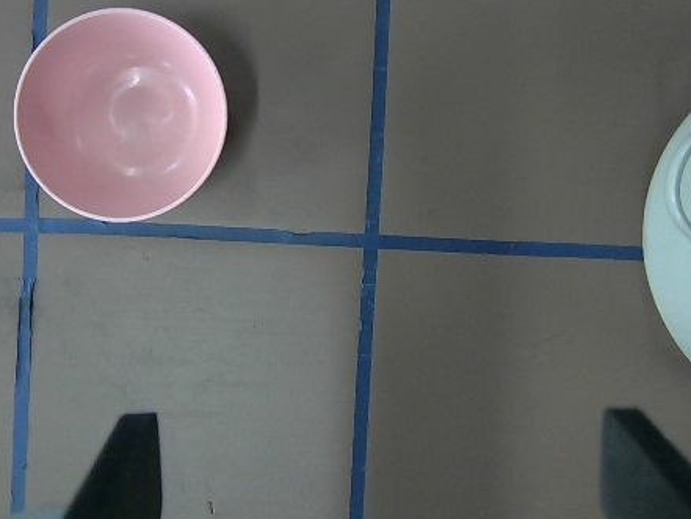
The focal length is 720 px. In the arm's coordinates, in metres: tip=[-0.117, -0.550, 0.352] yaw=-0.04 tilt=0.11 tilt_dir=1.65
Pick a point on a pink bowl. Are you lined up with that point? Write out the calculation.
Pink bowl: at (121, 108)
Where the gripper would land: (344, 249)
Offset right in the picture ≈ -0.155 m
Offset up in the picture ≈ 0.100 m
Picture right, in the arm's axes = (cos(yaw), sin(yaw)) = (cos(-0.04), sin(-0.04)) = (0.999, -0.040)
Picture up, in the arm's axes = (-sin(yaw), cos(yaw)) = (0.040, 0.999)
Move = offset right * picture right + offset up * picture up = -0.155 * (0.999, -0.040) + 0.100 * (0.040, 0.999) = (-0.151, 0.106) m
Goal = tip + move = (-0.117, -0.550) + (-0.151, 0.106) = (-0.268, -0.444) m
Distance to move = sqrt((-0.151)^2 + 0.106^2) = 0.184 m
Lined up (within 0.02 m)? 0.184 >= 0.02, so no
